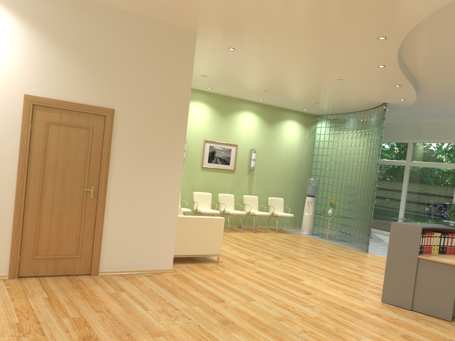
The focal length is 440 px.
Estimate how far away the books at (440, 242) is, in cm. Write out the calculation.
Edge pixels: (442, 232), (439, 253)
True span ≈ 29.6 cm
Apparent span = √((442 − 439)² + (253 − 232)²) = 21 px
Distance from the camera = focal length × true span / apparent span = 440 × 29.6 / 21 = 620.2 cm
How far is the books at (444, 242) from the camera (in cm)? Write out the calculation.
Edge pixels: (446, 232), (443, 254)
True span ≈ 29.7 cm
Apparent span = √((446 − 443)² + (254 − 232)²) = 22 px
Distance from the camera = focal length × true span / apparent span = 440 × 29.7 / 22 = 594.0 cm
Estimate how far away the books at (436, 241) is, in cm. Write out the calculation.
Edge pixels: (438, 232), (437, 254)
True span ≈ 29.5 cm
Apparent span = √((438 − 437)² + (254 − 232)²) = 22 px
Distance from the camera = focal length × true span / apparent span = 440 × 29.5 / 22 = 590.0 cm
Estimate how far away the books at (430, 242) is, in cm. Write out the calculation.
Edge pixels: (432, 231), (430, 254)
True span ≈ 30.4 cm
Apparent span = √((432 − 430)² + (254 − 231)²) = 23 px
Distance from the camera = focal length × true span / apparent span = 440 × 30.4 / 23 = 581.6 cm
